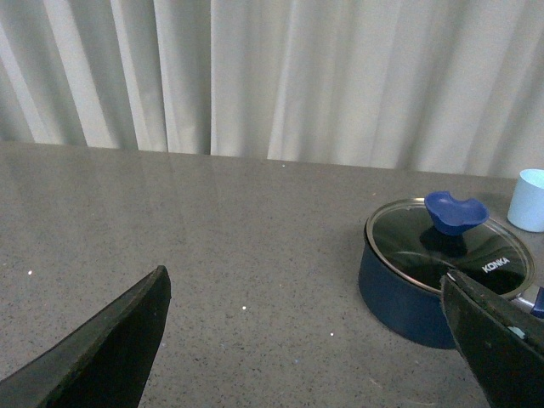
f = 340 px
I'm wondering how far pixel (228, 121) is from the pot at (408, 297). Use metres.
0.51 m
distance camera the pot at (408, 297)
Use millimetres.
329 mm
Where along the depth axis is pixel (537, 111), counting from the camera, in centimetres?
62 cm
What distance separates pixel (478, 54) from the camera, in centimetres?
57 cm
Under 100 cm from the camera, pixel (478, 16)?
Yes
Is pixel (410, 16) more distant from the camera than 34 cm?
Yes
